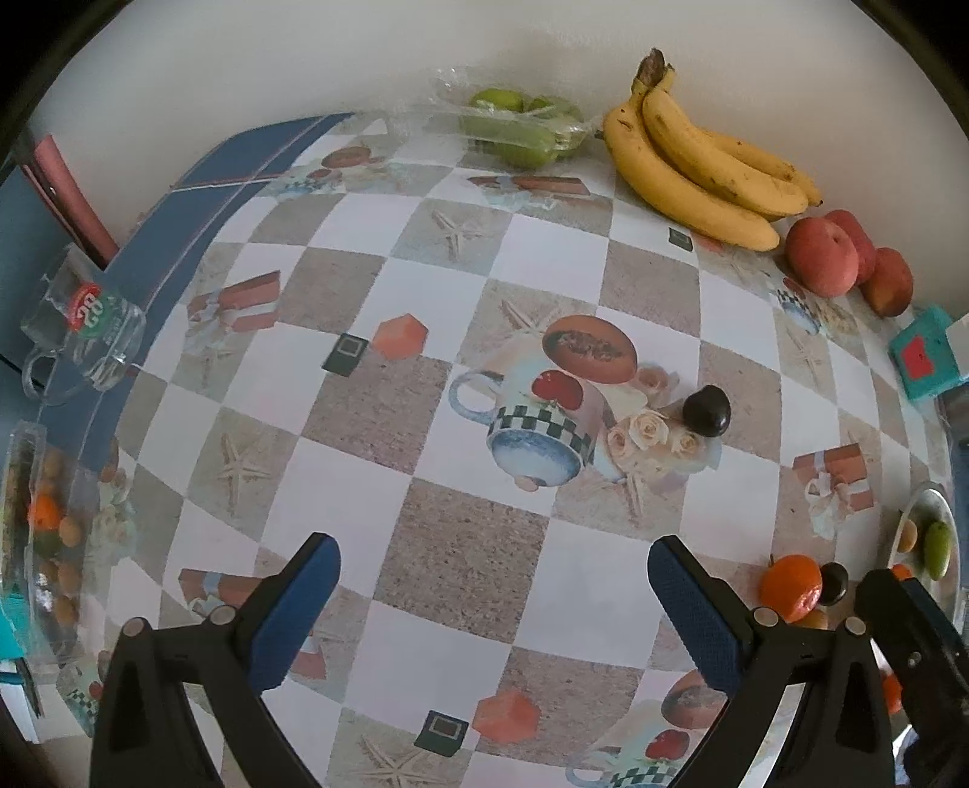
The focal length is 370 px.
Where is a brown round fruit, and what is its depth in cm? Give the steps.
Location: (587, 346)
Edge pixels: (547, 328), (636, 369)
Size in the image = sqrt((636 - 547)**2 + (369 - 328)**2) = 98 px
Real size ~ 5.4 cm
Distance from the camera = focal length * real size / size in the image = 370 * 5.4 / 98 = 20.4 cm
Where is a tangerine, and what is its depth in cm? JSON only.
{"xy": [792, 584], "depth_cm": 12.6}
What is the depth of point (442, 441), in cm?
17.8
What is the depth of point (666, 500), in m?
0.169
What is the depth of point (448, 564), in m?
0.159
